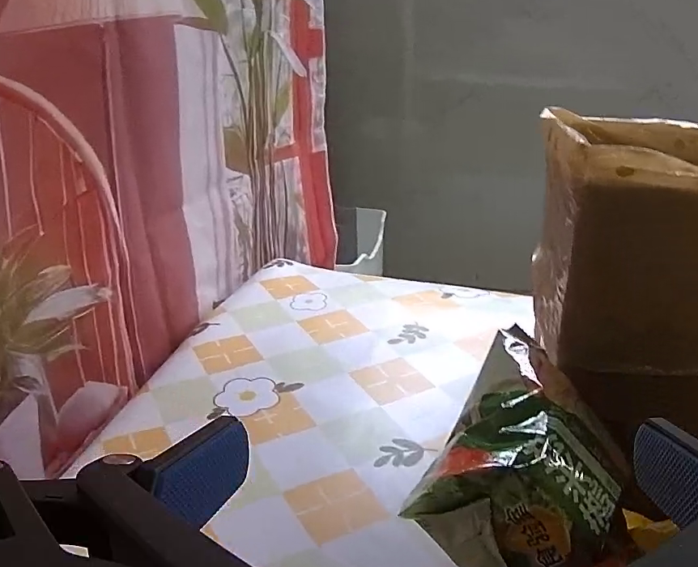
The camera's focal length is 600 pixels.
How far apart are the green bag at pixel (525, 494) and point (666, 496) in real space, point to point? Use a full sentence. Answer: The segment joining the green bag at pixel (525, 494) and point (666, 496) has a length of 0.159 m.
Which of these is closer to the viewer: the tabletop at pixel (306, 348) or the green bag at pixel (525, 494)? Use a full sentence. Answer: Looking at the tabletop at pixel (306, 348) and the green bag at pixel (525, 494), what sits nearer the lens is the green bag.
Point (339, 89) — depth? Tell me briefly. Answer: The image puts point (339, 89) at a depth of 1.543 m.
